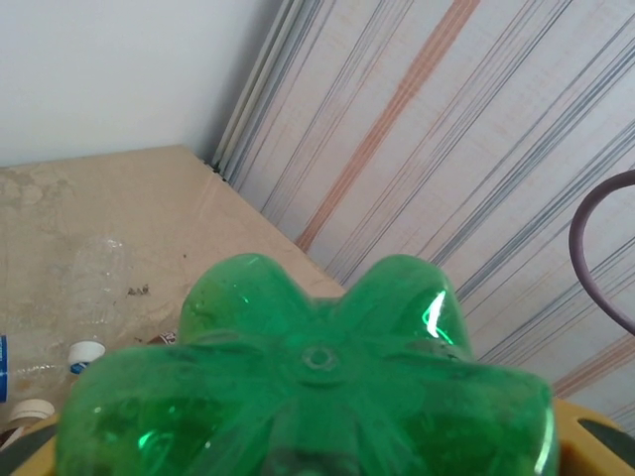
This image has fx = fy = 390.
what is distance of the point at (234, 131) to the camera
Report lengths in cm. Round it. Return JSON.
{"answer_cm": 82}
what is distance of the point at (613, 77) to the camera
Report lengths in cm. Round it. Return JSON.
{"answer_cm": 52}
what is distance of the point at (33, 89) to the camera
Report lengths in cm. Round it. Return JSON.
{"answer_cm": 51}
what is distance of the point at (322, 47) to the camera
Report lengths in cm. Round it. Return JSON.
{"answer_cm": 69}
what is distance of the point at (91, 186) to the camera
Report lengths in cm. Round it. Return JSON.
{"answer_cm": 60}
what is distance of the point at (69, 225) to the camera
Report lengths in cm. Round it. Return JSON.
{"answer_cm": 52}
